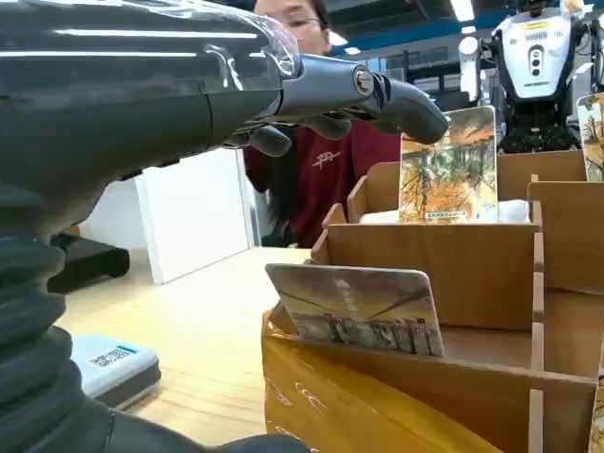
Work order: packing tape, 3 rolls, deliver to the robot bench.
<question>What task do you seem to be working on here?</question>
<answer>It looks like I'm picking up or placing picture cards in a divided box.</answer>
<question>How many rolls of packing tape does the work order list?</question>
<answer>The work order lists 3 rolls of packing tape.</answer>
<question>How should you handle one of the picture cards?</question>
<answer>Grip it lightly by its edges so that it doesn't bend or get scratched.</answer>
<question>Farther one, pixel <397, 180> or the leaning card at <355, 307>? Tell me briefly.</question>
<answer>That would be pixel <397, 180>.</answer>
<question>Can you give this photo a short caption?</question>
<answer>Robot hand reaching over a compartment box</answer>
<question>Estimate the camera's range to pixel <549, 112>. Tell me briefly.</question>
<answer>Approximately 167.6 cm.</answer>
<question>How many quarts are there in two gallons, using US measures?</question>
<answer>There are 8 quarts in two US gallons.</answer>
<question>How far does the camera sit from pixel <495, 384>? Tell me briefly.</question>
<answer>Depth: 10.6 cm.</answer>
